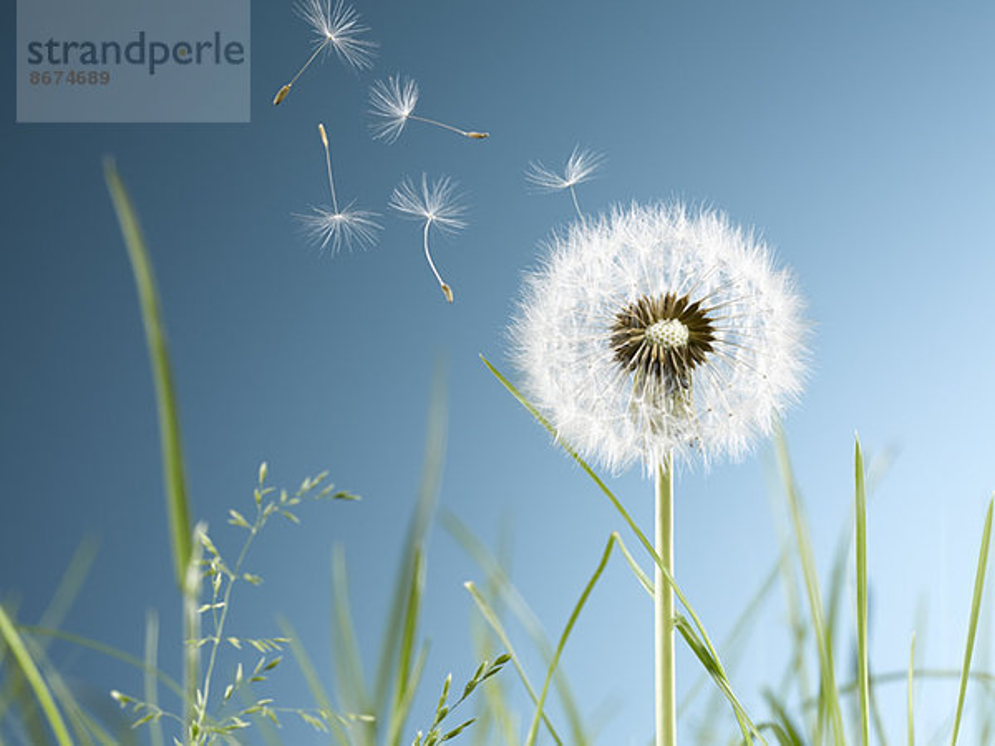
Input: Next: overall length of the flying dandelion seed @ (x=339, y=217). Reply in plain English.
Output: It comes to about 2.0 cm.
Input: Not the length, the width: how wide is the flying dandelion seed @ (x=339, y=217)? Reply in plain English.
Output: The flying dandelion seed @ (x=339, y=217): about 1.2 cm.
